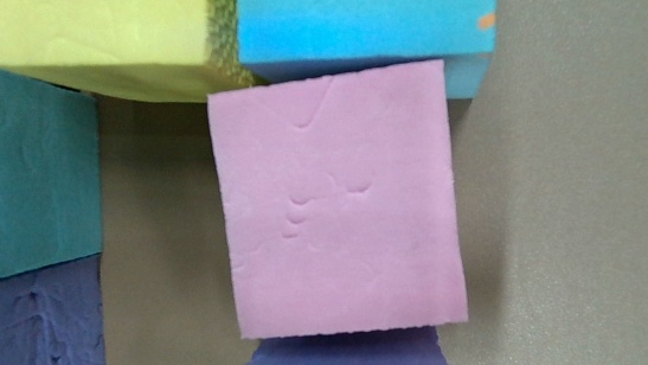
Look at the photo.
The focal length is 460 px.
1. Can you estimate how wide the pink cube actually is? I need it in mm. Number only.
56
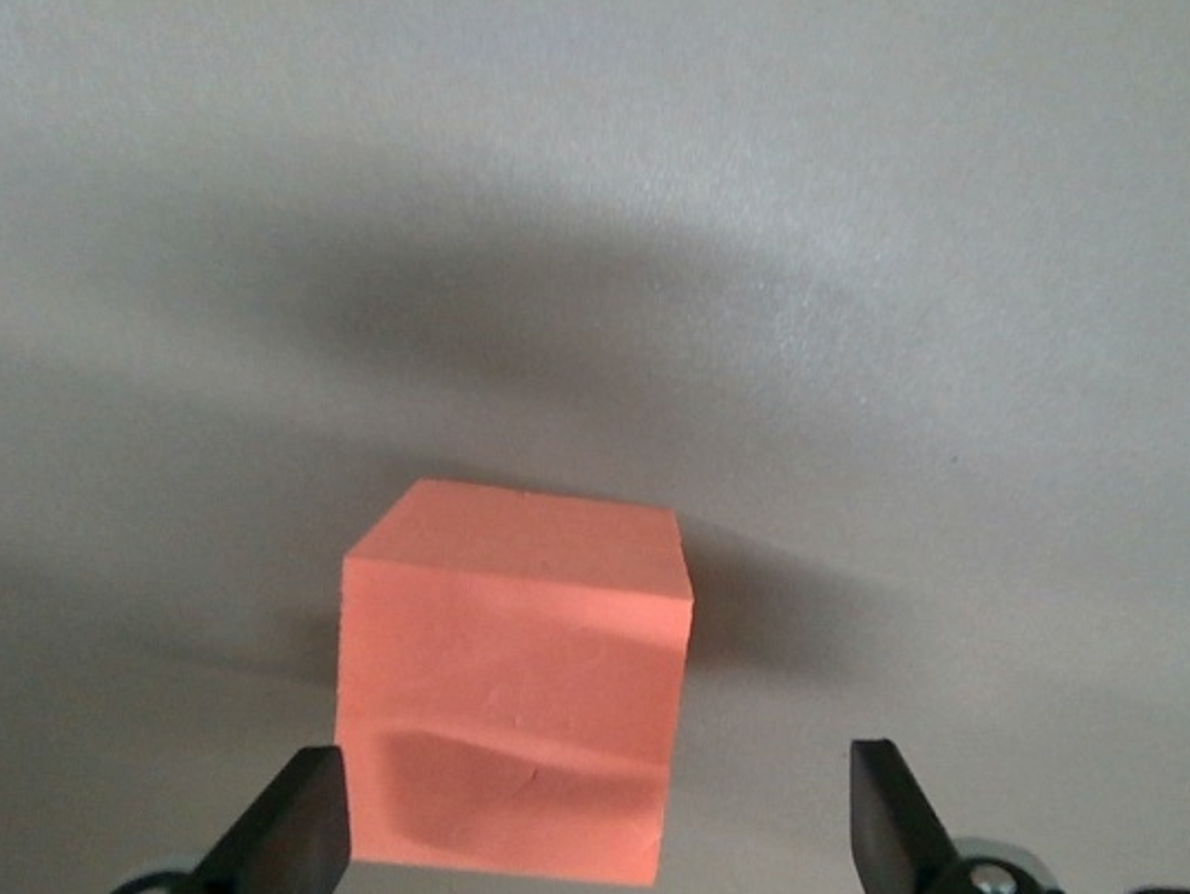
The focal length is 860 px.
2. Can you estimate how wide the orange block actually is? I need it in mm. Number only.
61
